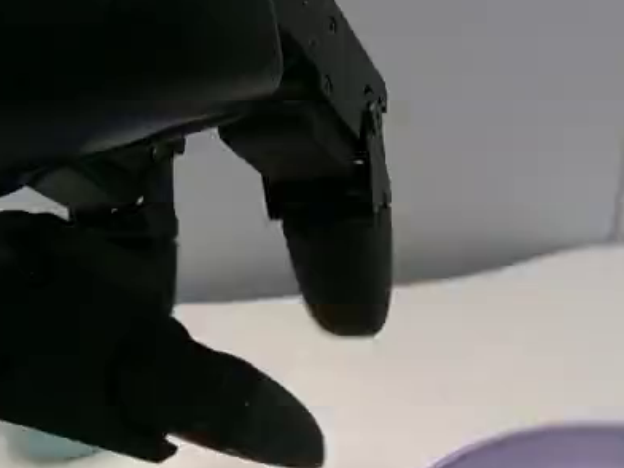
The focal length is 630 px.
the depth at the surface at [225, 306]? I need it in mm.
From where the picture was taken, the surface at [225, 306] is about 434 mm away.
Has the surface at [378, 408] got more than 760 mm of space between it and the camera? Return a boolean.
False
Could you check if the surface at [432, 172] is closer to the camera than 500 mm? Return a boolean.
True
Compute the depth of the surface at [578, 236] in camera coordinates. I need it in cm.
The z-distance from the camera to the surface at [578, 236] is 44.5 cm.
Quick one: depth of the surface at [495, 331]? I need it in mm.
The surface at [495, 331] sits 376 mm from the camera.
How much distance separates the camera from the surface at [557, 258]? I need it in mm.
Relative to the camera, the surface at [557, 258] sits at a depth of 451 mm.
